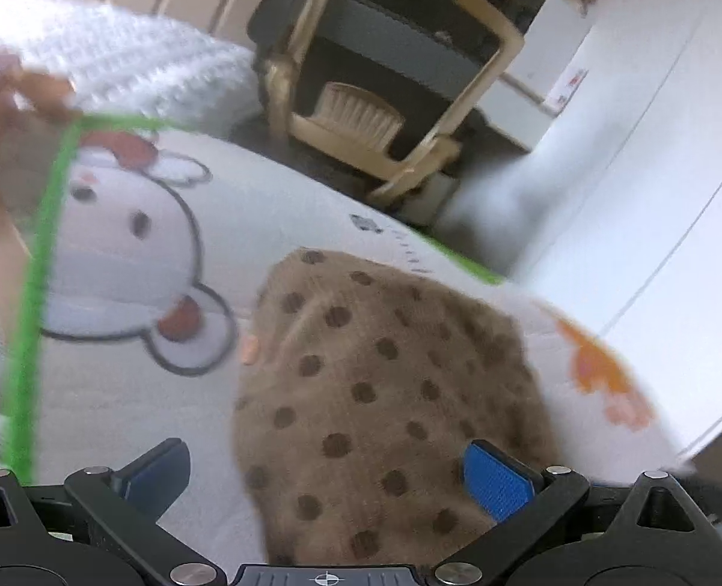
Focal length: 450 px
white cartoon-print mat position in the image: x=132, y=395
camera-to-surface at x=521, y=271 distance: 1433 millimetres
